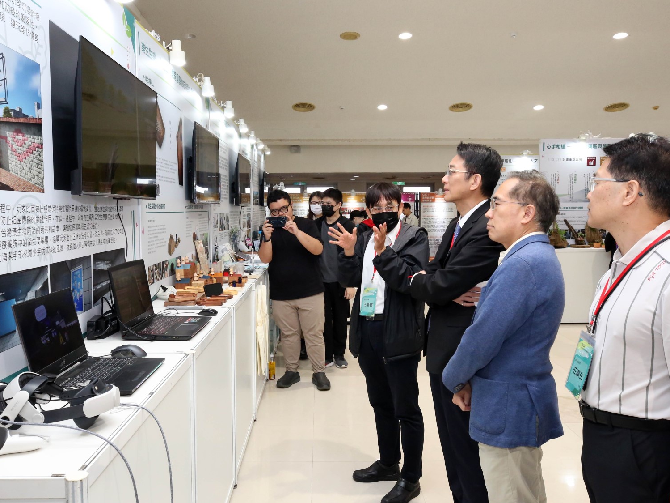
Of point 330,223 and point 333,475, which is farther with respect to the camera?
point 330,223

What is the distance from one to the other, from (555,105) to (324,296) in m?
5.78

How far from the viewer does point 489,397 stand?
154 cm

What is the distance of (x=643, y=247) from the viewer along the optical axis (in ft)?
4.04

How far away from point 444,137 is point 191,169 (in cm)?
803

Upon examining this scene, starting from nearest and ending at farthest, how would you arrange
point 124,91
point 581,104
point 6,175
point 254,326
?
point 6,175
point 124,91
point 254,326
point 581,104

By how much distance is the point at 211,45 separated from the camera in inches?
208

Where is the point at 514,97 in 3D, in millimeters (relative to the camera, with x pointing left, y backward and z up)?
(-2768, -7617, 2382)

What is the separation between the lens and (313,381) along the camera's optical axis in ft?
13.9

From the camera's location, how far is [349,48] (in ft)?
17.8

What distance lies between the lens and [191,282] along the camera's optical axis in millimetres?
2906

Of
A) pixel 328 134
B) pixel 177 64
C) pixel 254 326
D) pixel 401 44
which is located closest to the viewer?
pixel 177 64

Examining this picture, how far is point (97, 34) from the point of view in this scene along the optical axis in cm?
202

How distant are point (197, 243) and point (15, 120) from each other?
2.11 metres

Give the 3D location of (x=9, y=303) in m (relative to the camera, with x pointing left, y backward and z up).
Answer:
(0.95, -1.38, -0.15)

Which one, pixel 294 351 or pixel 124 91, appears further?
pixel 294 351

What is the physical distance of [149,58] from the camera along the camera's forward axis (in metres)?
2.67

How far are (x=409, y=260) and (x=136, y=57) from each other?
5.65ft

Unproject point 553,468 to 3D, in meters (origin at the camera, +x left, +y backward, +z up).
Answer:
(-1.26, -2.83, -1.26)

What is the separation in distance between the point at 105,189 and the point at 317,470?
1.94m

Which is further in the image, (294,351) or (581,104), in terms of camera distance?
(581,104)

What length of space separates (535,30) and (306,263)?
341cm

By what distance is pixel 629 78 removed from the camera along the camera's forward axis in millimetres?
6738
